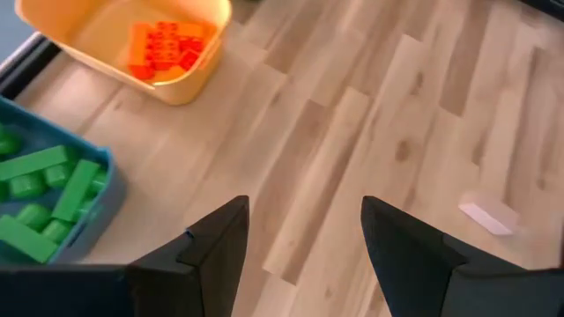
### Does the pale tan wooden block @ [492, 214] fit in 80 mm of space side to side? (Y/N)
Y

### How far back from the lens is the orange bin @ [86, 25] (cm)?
Estimated at 38.1 cm.

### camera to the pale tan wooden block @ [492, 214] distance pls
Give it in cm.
Approximately 35.8 cm.

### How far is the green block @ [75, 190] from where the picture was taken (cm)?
About 29.4 cm from the camera.

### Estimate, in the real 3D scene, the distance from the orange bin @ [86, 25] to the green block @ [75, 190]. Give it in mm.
Roughly 237 mm in a straight line.

